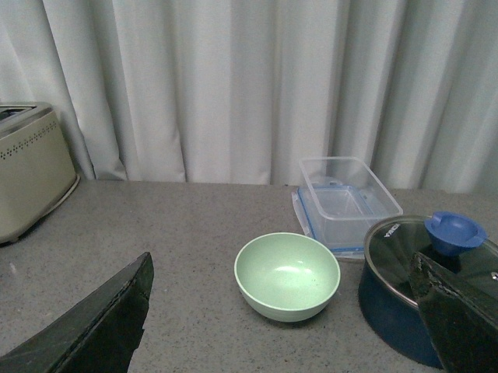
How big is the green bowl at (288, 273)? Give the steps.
Physical size ≈ 12.8 cm
Edges: (236, 277), (339, 277)
Apparent size = 339 - 236 = 103 px
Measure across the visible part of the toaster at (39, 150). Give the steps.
Physical size ≈ 22.1 cm
Edges: (39, 102), (39, 219)
Apparent size = 219 - 102 = 117 px
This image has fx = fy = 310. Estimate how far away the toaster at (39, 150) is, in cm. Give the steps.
Depth = focal length × physical size / apparent size = 310 × 22.1 / 117 = 58.6 cm
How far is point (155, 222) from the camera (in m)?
0.572
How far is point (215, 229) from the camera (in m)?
0.550
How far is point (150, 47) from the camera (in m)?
0.540
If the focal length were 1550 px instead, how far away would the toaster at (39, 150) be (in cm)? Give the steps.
Depth = focal length × physical size / apparent size = 1550 × 22.1 / 117 = 292.8 cm
